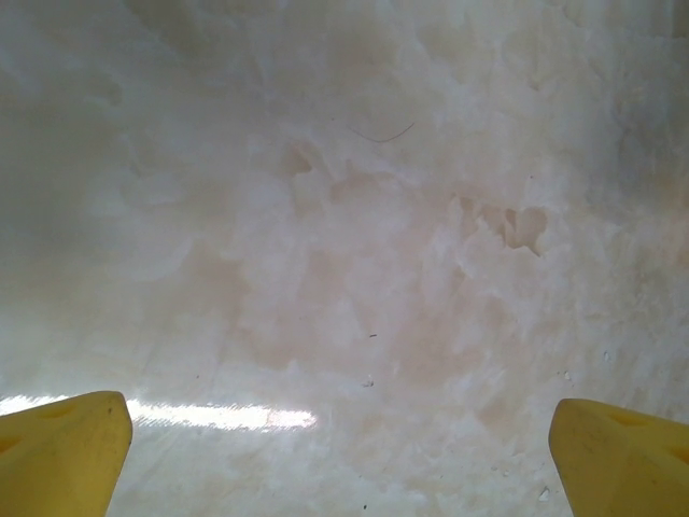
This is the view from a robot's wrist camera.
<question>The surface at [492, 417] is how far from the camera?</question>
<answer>Depth: 26.4 cm.</answer>
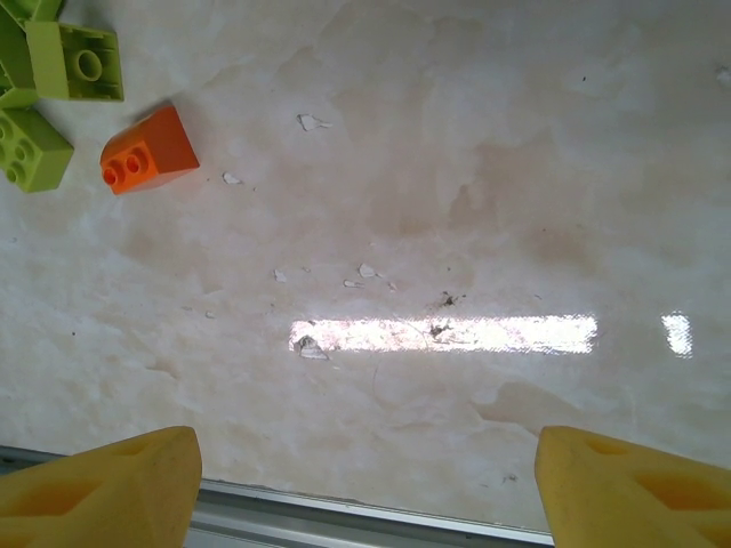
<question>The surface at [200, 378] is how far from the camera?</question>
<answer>Depth: 27.7 cm.</answer>
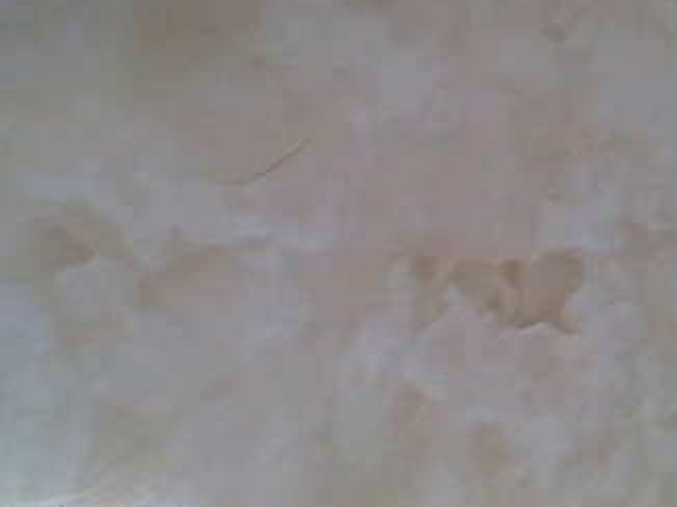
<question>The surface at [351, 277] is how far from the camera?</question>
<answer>Depth: 20.3 cm.</answer>
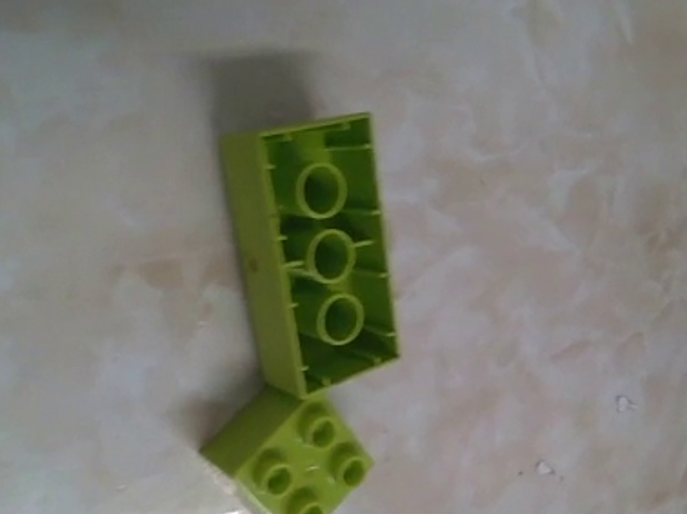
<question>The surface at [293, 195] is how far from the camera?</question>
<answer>Depth: 16.7 cm.</answer>
